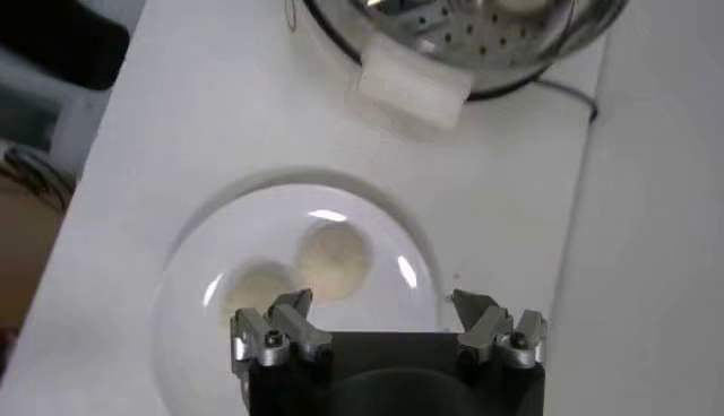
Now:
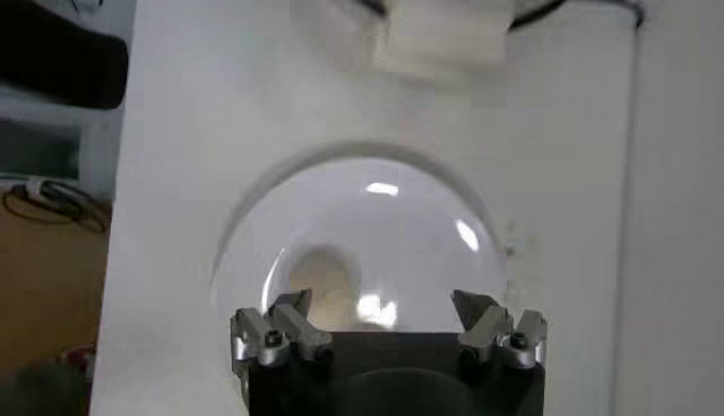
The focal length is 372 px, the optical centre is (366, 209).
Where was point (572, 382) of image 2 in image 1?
out of view
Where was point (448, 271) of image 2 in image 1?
[388, 305]
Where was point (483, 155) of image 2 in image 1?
[437, 203]
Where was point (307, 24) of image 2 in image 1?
[296, 56]
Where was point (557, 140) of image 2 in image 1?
[506, 202]
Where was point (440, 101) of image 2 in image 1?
[406, 147]
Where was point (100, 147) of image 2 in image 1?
[78, 125]
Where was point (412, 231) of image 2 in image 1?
[359, 262]
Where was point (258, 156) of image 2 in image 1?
[227, 167]
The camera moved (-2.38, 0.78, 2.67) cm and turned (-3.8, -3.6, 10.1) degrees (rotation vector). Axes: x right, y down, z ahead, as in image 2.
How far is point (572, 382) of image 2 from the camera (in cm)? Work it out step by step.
In image 1: out of view, so can't triangulate
Estimated depth ≈ 44.9 cm
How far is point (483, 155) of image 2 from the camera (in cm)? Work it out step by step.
In image 1: (437, 203)
Lens distortion: small
With the camera's turn undone = (437, 203) rotated by (3.8, 3.6, -10.1) degrees = (457, 163)
Disparity in x = 457 - 483 = -26 px
Pixels from centre = 457 - 366 = 91 px
Depth = (focal length × move right - pixels from centre × move ahead) / disparity = (372 × (-2.38) - 91 × 2.67) / (-26) = (-885.36 - 242.97) / (-26) = -1128.33 / (-26) = 43.4 cm
